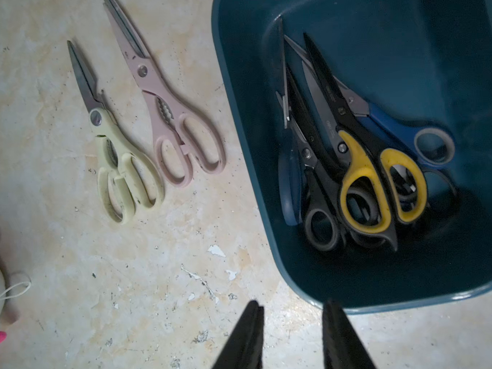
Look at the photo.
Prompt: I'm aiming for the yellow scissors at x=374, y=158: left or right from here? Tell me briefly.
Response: Right, judging by the image.

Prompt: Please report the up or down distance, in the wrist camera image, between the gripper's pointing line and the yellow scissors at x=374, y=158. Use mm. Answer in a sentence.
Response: Nudge it 17 millimeters up.

